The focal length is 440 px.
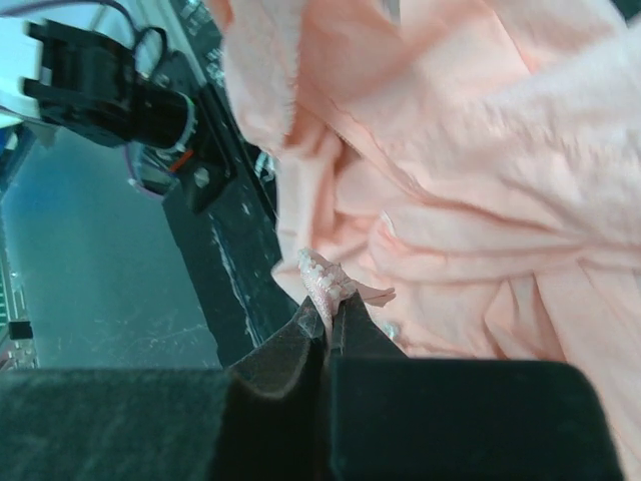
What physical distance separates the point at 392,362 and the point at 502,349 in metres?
0.236

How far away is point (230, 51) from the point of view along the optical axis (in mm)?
293

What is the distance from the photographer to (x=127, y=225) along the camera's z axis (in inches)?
21.78

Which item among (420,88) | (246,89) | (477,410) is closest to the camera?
(477,410)

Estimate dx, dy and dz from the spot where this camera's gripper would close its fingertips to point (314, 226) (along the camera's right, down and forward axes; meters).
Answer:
(-0.008, -0.029, 0.158)

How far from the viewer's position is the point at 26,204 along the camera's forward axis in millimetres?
768

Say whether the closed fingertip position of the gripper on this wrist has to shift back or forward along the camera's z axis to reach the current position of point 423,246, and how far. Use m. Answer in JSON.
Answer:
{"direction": "forward", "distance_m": 0.115}

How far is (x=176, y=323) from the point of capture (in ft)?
1.538

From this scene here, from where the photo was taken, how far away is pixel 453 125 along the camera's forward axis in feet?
0.769

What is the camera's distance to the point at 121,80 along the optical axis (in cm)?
38.8

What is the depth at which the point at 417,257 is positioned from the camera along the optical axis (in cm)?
27.1

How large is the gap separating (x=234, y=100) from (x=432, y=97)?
14.0cm

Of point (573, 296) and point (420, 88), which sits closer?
point (573, 296)

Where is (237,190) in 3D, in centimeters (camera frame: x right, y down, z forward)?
(-7.9, -4.8, 43.1)

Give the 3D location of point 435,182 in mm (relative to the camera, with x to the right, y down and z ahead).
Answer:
(69, -35, 256)

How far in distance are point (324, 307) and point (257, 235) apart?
0.296 metres

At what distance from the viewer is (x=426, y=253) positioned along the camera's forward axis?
269 mm

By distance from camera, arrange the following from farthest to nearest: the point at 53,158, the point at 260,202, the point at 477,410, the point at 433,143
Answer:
the point at 53,158 > the point at 260,202 > the point at 433,143 > the point at 477,410

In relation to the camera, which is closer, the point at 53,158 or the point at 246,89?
the point at 246,89

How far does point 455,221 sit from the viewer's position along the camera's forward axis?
0.252 meters

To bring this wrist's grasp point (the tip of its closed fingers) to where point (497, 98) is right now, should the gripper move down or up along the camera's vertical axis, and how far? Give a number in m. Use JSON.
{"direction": "up", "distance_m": 0.090}

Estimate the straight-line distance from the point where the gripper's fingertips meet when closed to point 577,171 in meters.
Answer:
0.131

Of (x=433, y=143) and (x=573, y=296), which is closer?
(x=573, y=296)

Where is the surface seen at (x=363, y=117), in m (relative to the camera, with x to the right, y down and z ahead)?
(0.031, -0.087, 0.307)

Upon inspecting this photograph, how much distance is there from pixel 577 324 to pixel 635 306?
3.3cm

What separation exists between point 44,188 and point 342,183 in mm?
616

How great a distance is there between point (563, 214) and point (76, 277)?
623 mm
